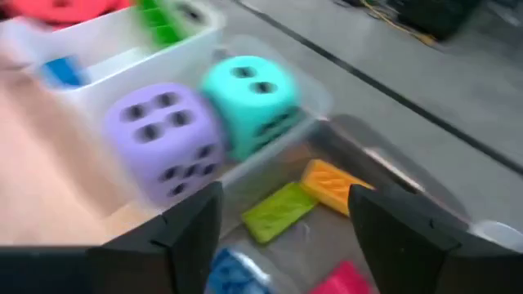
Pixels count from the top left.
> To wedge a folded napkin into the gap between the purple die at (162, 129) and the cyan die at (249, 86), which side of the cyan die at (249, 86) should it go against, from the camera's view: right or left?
Left.
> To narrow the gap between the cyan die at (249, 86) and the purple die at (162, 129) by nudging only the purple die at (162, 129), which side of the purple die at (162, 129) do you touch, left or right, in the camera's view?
Left.
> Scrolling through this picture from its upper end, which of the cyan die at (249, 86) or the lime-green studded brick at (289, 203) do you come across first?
The cyan die.
